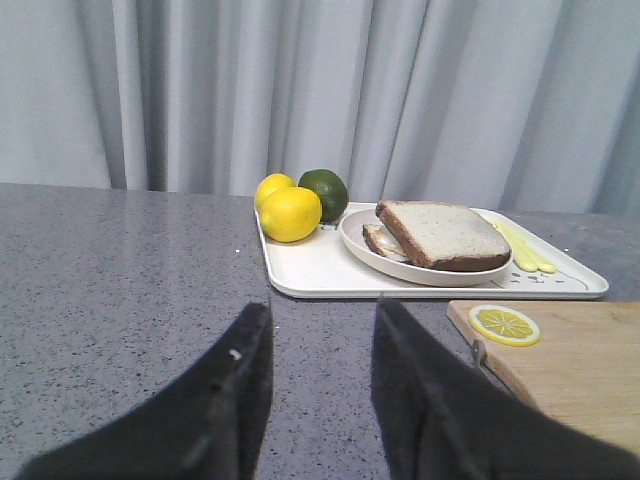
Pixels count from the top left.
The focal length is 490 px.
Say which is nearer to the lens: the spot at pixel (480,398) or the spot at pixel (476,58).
The spot at pixel (480,398).
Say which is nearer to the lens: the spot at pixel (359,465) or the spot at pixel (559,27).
The spot at pixel (359,465).
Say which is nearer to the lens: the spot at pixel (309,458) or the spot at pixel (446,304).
The spot at pixel (309,458).
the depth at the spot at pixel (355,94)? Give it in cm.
About 70.9 centimetres.
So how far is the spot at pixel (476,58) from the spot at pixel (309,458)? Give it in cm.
About 69.1 centimetres.
